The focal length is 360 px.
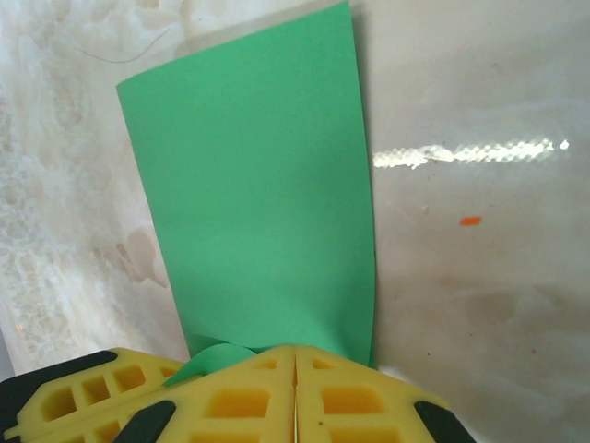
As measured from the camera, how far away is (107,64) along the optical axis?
0.488ft

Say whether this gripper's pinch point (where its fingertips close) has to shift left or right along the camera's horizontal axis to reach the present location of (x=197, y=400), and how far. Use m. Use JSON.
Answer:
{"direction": "left", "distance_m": 0.018}

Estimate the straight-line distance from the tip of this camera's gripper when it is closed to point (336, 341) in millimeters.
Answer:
15

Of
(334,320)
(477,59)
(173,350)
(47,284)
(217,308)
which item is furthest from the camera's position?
(47,284)

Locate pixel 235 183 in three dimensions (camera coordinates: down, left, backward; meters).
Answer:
(-0.013, 0.019, -0.113)

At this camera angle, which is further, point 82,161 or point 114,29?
point 82,161

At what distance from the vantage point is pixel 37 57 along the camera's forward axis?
19.5 centimetres

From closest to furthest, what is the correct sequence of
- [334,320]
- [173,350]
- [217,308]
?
[334,320] → [217,308] → [173,350]

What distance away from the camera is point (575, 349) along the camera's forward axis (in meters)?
0.066

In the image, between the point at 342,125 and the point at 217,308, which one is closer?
the point at 342,125

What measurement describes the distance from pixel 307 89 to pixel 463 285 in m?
0.057

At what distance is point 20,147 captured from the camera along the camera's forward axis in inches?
9.92

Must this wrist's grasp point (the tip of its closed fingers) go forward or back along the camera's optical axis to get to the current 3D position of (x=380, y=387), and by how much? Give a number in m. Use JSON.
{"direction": "back", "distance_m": 0.025}

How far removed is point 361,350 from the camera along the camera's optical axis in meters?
0.097

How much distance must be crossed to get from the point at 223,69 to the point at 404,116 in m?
0.056

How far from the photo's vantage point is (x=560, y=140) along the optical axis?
0.198ft

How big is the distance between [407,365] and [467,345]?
0.056 feet

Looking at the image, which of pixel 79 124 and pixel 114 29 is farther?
pixel 79 124

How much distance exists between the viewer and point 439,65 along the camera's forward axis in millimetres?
69

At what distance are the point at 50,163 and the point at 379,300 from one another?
0.224m

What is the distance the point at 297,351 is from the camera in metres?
0.084

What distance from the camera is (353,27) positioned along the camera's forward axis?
3.08 inches

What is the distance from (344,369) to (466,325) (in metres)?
0.028

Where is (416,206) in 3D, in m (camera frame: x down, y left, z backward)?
(-0.004, -0.026, -0.079)

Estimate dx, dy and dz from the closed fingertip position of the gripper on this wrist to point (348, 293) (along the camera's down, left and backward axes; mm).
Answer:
(-17, -14, -3)

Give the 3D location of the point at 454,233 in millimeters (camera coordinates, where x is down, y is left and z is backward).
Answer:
(2, -33, -75)

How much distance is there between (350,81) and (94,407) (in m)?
0.134
